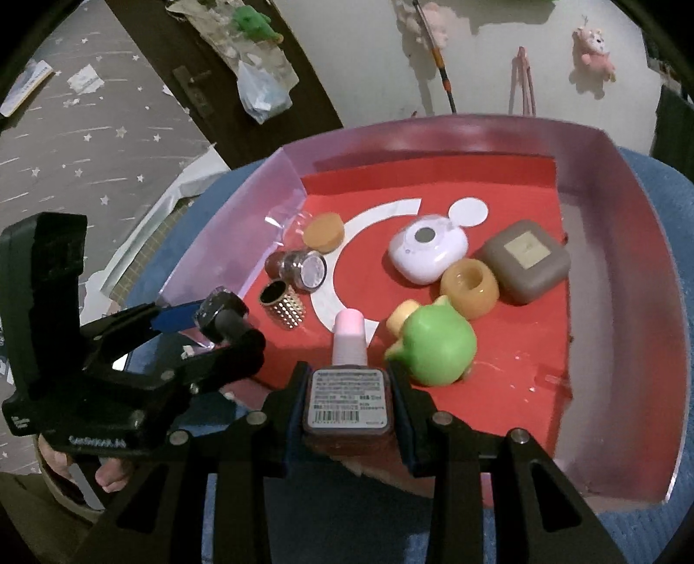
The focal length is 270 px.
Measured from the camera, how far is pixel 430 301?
161 mm

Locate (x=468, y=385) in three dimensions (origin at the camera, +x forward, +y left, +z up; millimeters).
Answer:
(124, -63, -44)

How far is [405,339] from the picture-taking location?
0.398 ft

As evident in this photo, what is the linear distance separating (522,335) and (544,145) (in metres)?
0.15

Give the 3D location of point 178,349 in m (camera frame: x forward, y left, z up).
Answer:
(0.250, 0.189, -0.053)

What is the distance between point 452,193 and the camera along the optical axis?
20.0cm

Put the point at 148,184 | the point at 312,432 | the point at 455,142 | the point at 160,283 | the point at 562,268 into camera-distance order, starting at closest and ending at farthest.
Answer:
1. the point at 312,432
2. the point at 562,268
3. the point at 455,142
4. the point at 160,283
5. the point at 148,184

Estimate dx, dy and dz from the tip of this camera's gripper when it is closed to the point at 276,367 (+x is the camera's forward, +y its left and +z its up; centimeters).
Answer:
(5.1, 5.2, -1.0)

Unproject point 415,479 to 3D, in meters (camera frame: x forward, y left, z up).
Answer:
(0.081, -0.025, -0.067)

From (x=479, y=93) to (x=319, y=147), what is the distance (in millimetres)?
1183

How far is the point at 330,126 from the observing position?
1264mm

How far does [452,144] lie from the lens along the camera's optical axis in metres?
0.18

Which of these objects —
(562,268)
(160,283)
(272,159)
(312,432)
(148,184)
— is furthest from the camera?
(148,184)

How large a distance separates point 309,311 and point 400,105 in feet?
4.59

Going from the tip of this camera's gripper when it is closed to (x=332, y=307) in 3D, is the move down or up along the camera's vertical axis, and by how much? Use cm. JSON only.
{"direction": "up", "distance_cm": 3.2}

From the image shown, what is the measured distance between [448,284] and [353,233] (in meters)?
0.11

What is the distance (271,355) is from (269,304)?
40 millimetres

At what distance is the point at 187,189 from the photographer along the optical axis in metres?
0.68

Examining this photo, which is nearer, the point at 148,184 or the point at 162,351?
the point at 162,351

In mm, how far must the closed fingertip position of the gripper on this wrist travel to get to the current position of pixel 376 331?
44

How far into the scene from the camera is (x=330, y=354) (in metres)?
0.17

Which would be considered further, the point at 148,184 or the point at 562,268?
the point at 148,184

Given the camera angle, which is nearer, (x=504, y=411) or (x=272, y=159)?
(x=504, y=411)

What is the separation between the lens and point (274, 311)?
180 millimetres

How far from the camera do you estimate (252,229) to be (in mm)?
251

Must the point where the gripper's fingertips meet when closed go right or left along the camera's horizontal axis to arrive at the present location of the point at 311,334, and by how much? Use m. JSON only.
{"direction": "left", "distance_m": 0.027}

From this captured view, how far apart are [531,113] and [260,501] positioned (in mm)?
1435
